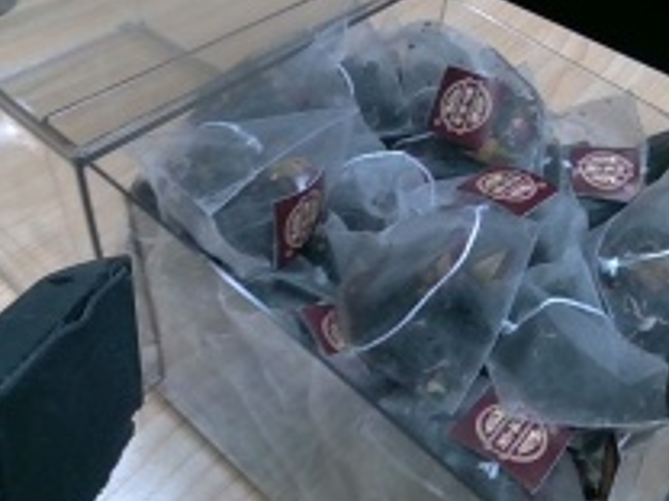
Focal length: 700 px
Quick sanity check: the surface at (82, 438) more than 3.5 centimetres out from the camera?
yes
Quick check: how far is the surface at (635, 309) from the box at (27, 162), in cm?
15.6 centimetres
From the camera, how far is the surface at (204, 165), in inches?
6.6 inches
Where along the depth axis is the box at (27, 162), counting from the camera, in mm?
179 millimetres
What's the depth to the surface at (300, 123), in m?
0.175 metres
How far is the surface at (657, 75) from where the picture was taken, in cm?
41.9 centimetres
